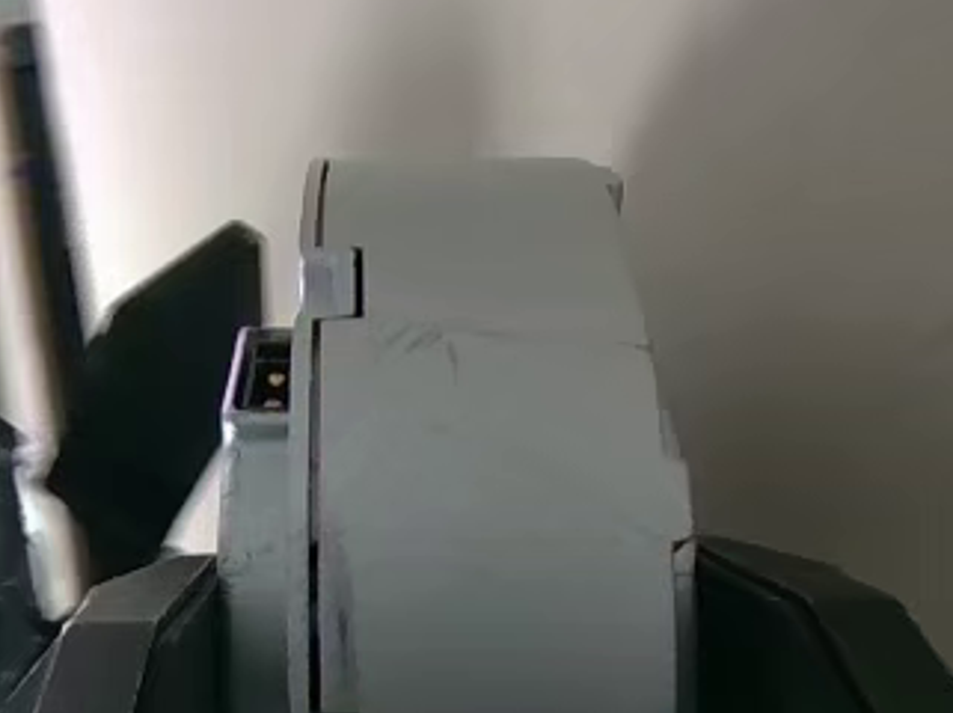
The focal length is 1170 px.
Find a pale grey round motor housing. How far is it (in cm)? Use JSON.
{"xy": [455, 488], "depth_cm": 8.5}
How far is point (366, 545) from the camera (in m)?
0.083
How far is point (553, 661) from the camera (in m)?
0.081
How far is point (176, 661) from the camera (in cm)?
8.2
